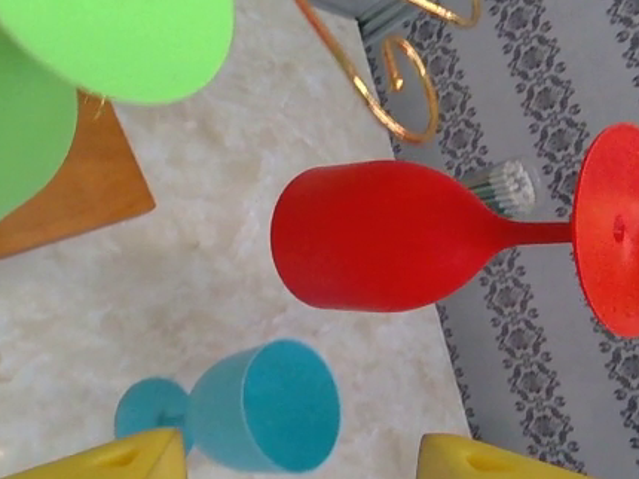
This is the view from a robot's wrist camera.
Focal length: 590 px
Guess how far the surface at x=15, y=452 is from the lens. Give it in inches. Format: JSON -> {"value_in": 15.3}
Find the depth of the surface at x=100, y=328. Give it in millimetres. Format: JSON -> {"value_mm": 460}
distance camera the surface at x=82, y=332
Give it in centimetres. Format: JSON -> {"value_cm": 44.8}
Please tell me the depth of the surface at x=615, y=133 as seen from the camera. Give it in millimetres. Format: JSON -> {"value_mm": 200}
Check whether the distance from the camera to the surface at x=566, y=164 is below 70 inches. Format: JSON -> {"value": true}
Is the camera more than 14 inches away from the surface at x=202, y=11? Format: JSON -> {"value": false}
